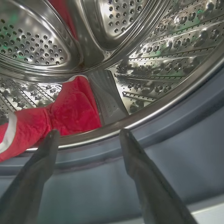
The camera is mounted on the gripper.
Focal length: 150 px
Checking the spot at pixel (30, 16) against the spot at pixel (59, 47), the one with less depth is the spot at pixel (30, 16).
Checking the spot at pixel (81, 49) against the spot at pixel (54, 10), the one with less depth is the spot at pixel (54, 10).
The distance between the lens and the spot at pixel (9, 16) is 0.29 m.
